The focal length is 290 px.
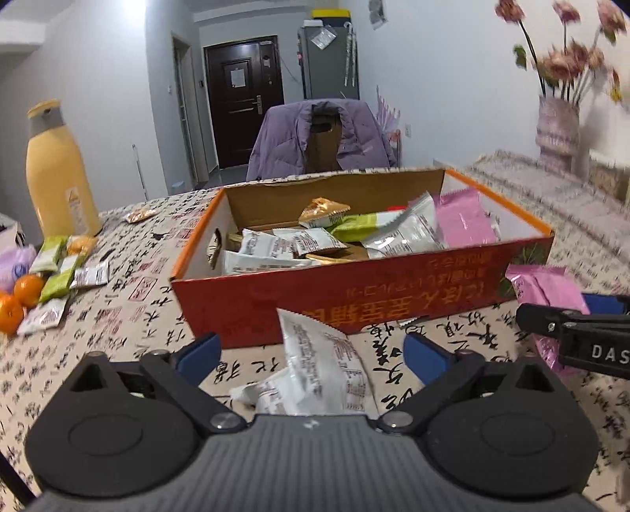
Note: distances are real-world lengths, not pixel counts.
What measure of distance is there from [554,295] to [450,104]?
1.426 m

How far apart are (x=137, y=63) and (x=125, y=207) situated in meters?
2.315

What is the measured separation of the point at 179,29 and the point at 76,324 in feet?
13.121

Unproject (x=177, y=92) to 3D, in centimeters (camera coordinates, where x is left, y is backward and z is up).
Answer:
(157.2, -275.2, 198.2)

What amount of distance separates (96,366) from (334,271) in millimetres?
148

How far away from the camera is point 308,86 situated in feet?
8.620

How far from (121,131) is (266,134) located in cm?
199.7

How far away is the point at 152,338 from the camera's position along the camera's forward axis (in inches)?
9.26

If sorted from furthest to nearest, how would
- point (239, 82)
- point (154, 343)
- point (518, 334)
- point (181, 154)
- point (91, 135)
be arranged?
point (239, 82)
point (181, 154)
point (91, 135)
point (154, 343)
point (518, 334)

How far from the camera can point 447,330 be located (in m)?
0.219

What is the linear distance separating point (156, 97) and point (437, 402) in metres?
3.043

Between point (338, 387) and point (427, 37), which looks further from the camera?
point (427, 37)

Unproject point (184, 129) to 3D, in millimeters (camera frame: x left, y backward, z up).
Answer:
(1557, -3065, 1607)

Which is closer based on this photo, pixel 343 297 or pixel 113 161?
pixel 343 297

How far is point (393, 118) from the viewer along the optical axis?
6.454 ft

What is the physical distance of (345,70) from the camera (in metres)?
2.551

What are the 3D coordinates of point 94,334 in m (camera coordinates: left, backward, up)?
(0.228, -0.238, -0.075)

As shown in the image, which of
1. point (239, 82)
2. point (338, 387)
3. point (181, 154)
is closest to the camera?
point (338, 387)

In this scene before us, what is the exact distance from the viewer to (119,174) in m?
2.310

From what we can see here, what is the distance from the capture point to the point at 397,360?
0.658 feet

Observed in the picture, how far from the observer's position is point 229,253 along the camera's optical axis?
0.789 feet

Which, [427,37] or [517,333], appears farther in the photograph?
[427,37]

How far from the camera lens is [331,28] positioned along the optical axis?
90.18 inches
